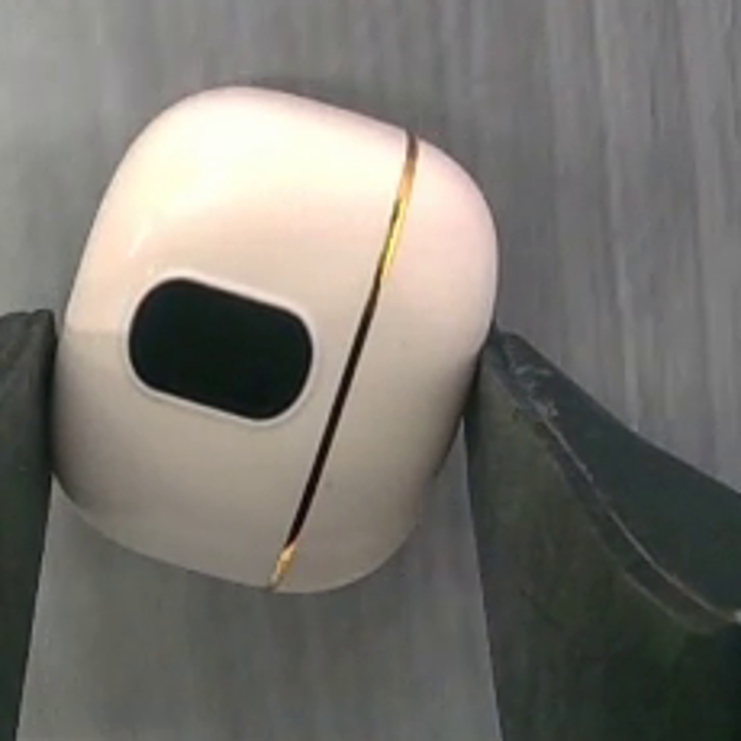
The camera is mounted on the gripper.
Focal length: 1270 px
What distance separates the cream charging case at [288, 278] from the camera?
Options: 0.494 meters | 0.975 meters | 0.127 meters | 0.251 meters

0.127 meters

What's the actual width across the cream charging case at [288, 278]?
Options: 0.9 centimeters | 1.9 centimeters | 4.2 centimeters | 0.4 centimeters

4.2 centimeters

